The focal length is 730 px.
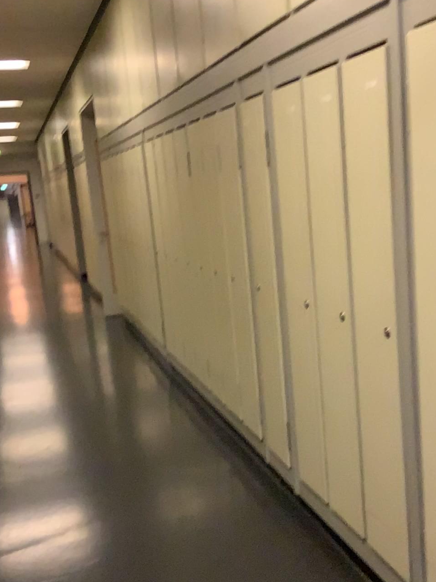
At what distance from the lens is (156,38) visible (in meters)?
4.71

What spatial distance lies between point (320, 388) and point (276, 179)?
33.5 inches

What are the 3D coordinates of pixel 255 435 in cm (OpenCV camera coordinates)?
(19, 73, 365)

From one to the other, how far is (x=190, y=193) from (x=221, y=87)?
98cm

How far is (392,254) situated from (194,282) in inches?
102

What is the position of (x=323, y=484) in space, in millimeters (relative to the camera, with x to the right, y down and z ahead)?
(419, 764, 2828)

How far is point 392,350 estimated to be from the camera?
2.11 metres

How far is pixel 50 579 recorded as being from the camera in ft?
8.82

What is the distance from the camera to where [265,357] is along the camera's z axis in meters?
3.31

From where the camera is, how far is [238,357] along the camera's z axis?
375 cm

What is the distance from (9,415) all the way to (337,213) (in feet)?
10.1

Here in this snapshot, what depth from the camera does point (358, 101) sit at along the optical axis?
2.15 meters

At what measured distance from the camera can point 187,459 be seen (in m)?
3.76

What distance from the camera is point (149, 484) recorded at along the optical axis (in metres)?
3.49

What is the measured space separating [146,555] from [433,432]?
137 centimetres

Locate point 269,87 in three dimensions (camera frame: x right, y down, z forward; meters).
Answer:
(0.20, -0.81, 2.91)

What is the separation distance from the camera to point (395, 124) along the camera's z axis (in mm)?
1932
